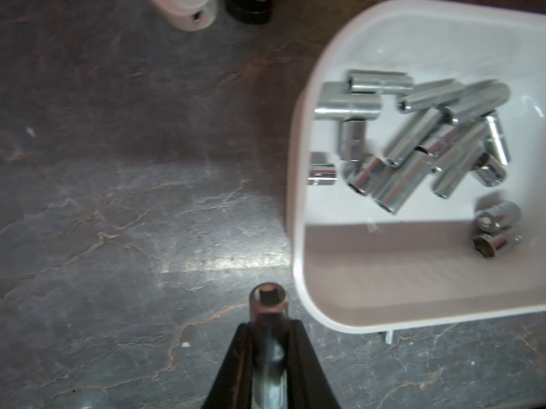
Say the depth of the socket seen at [269, 301]. (in cm) Roughly is fine. Digits only. 7
So how far away from us is the bench seen at [86, 213] in this picture (cm)? Roughly is fine. Digits only. 16
Tell me the distance between the socket seen at [269, 301] and the bench seen at [86, 213]. (in cm) Roughly is fine. Digits only. 16
